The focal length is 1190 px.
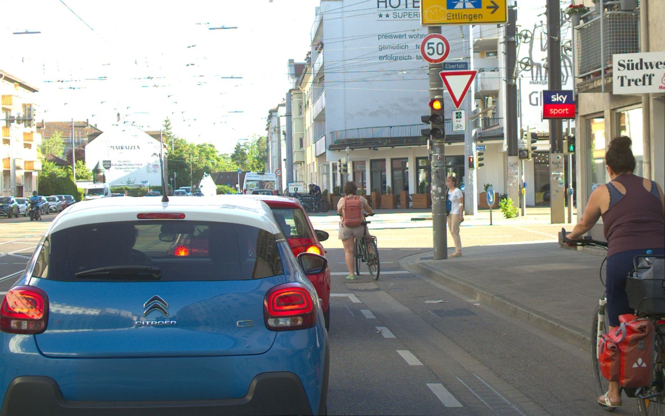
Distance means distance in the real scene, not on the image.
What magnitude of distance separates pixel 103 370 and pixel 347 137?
6886 centimetres

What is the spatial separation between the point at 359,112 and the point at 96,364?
68.7 m

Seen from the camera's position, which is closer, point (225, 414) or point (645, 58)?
point (225, 414)

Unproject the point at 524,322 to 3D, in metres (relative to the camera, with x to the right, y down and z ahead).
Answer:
(2.19, 1.32, 13.38)

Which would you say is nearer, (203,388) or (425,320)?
(203,388)

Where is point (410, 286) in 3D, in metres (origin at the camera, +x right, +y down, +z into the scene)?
(1.27, 1.31, 18.76)

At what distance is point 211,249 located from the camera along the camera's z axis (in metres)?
5.70

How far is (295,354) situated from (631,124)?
16.5 meters

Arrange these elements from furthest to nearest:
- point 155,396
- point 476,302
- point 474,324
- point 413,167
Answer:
point 413,167
point 476,302
point 474,324
point 155,396

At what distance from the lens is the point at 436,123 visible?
7423cm

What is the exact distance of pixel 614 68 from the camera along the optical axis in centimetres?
1914

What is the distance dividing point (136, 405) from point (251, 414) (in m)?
0.53

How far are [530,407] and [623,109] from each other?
13264mm

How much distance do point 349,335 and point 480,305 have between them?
3449 mm

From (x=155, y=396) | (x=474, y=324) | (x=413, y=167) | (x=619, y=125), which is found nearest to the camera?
(x=155, y=396)

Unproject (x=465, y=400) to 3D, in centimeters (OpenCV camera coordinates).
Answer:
(100, 144, 874)

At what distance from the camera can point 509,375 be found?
9.79m

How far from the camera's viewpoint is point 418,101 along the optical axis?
74.1m

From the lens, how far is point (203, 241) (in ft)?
18.8

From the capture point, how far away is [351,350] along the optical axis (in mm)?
11409

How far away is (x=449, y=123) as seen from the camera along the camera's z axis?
74316 mm

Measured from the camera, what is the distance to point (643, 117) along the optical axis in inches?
844
